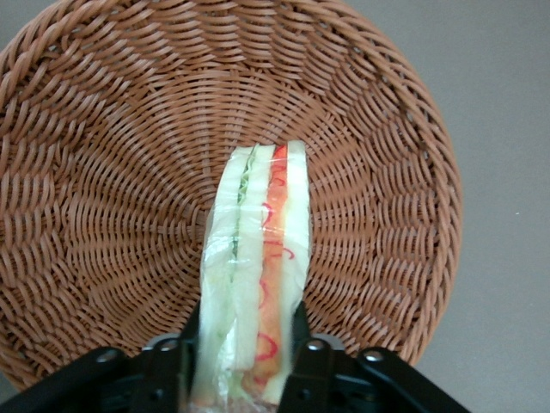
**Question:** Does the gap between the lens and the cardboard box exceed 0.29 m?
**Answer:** I can't see the cardboard box here.

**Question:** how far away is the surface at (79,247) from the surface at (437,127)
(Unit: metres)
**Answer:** Just about 0.245 m.

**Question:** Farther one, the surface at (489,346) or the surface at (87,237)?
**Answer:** The more distant is the surface at (489,346).

